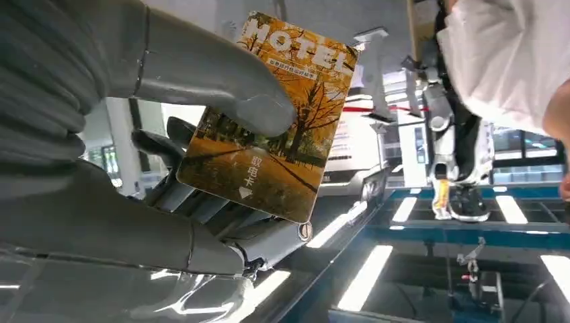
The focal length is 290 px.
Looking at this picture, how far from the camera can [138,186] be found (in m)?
3.26

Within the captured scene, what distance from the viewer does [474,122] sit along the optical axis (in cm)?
163.8

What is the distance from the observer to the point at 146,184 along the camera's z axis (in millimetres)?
3219

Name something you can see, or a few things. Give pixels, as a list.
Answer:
- card (277, 172)

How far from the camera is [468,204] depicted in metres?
1.82
